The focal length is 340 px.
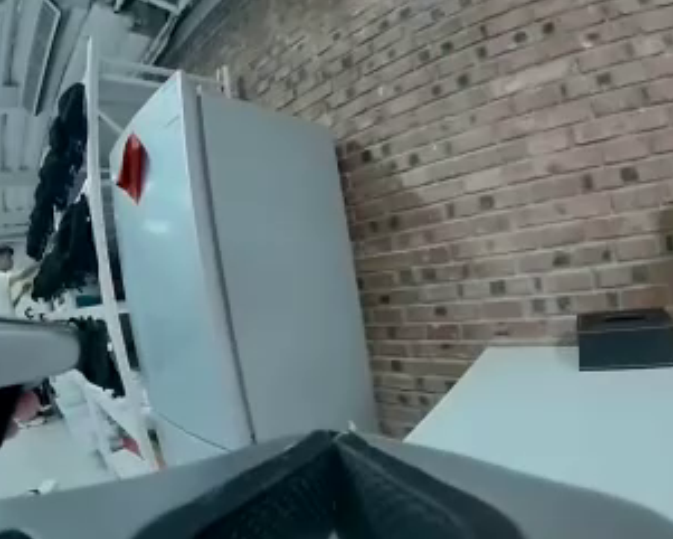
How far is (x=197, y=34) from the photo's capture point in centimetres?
165.1

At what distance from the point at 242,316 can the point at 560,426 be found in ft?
2.086

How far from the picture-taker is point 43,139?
9.372ft

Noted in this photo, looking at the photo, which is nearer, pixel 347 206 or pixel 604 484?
pixel 604 484

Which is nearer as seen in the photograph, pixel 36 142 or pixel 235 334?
pixel 235 334

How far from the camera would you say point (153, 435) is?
3.297 ft

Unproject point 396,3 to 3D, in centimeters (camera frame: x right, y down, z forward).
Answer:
(19.7, -86.4, 93.3)

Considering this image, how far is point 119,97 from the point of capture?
3.753 ft

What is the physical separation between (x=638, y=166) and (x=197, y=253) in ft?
3.290

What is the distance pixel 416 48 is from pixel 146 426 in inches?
58.71

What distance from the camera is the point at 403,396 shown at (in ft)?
3.603

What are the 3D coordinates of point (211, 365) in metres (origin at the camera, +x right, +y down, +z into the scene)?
(-0.265, 0.204, 0.679)

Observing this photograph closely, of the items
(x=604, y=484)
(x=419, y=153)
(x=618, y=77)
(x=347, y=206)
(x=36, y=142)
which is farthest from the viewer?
(x=36, y=142)

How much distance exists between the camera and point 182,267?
0.696m

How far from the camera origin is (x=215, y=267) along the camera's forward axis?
0.679 metres

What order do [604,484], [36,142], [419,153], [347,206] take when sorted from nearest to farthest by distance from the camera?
[604,484], [419,153], [347,206], [36,142]

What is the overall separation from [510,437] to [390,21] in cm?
118.2

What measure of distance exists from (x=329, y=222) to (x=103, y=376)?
84.4 centimetres

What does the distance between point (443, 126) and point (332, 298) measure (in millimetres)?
592

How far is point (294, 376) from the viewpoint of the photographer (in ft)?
2.668

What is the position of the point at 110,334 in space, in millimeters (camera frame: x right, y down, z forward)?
(-714, 204, 947)

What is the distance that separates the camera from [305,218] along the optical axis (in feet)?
3.025
